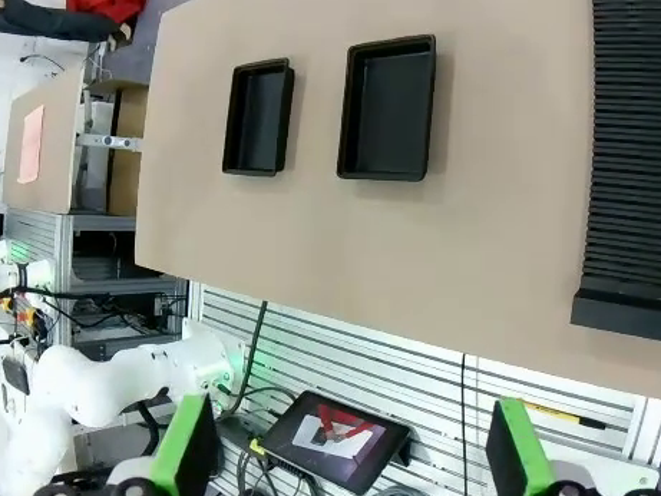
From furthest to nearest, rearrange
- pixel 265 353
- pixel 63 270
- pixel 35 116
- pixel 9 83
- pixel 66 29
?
pixel 9 83 > pixel 66 29 > pixel 35 116 > pixel 63 270 > pixel 265 353

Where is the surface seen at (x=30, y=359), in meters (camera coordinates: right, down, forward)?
(-1.350, 0.487, 1.994)

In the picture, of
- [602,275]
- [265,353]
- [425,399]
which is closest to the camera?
[602,275]

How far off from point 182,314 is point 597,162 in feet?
6.867

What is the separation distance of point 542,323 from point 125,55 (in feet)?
10.504

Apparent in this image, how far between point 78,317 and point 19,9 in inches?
72.39

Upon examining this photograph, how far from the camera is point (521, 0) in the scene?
553 mm

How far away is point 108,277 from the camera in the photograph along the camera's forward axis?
242.7 centimetres

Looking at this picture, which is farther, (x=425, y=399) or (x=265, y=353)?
(x=265, y=353)

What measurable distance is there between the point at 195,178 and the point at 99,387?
439 mm

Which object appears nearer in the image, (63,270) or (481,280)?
(481,280)

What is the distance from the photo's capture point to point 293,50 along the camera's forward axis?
80.3 cm

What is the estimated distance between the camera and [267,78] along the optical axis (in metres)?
0.838

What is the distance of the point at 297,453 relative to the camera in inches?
32.78

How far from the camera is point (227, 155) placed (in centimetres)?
86.5

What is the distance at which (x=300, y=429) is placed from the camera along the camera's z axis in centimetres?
87.7

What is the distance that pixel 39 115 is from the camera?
206.1cm

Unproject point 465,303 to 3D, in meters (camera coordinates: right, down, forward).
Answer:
(0.165, 0.067, 0.610)

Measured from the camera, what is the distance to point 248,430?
3.418ft

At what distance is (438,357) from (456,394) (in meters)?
0.066

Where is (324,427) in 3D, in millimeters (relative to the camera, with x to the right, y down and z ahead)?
(-11, 316, 863)

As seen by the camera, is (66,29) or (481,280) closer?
(481,280)

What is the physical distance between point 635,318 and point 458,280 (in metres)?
0.232
